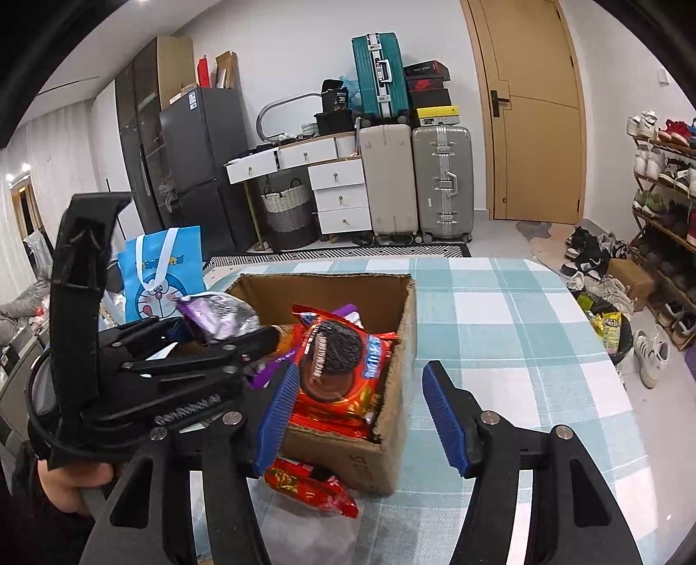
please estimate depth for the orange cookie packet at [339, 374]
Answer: Around 14.0 centimetres
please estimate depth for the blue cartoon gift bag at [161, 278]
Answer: Around 48.4 centimetres
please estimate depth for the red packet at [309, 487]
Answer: Around 13.2 centimetres
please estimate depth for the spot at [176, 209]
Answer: Around 210.6 centimetres
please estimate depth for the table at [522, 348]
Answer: Around 27.3 centimetres
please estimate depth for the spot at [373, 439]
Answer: Around 11.7 centimetres
